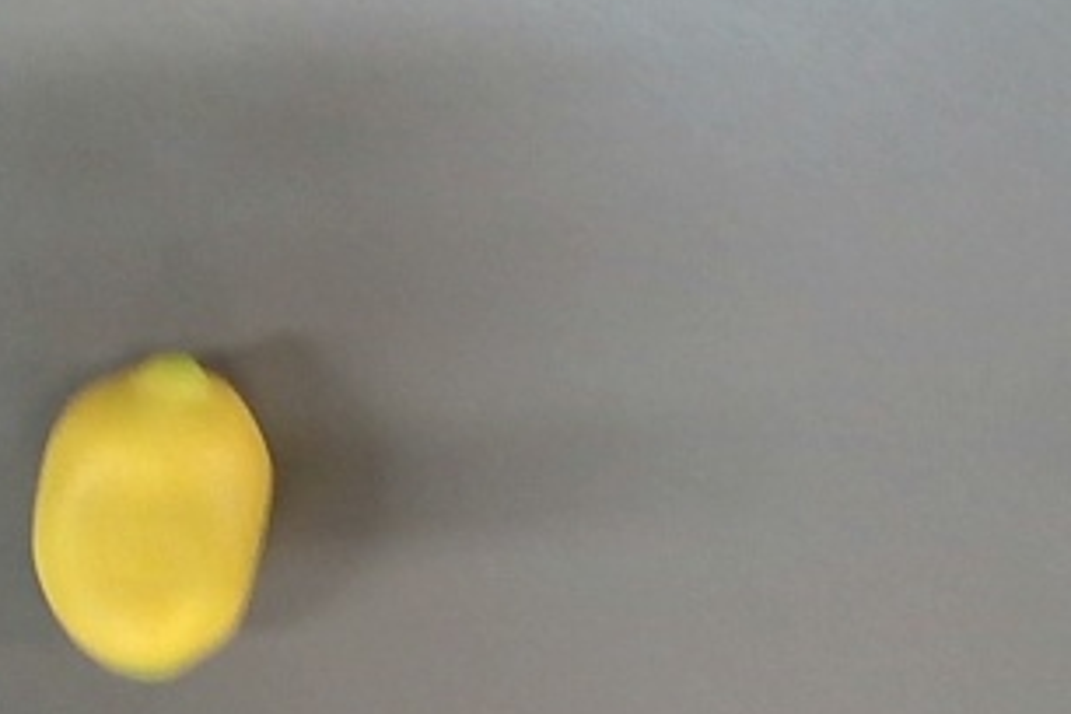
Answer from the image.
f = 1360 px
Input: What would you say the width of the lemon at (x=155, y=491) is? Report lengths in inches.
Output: 2.4 inches
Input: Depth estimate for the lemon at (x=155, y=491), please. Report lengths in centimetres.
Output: 35.9 centimetres
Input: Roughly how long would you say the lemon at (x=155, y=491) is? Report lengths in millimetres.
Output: 90 millimetres
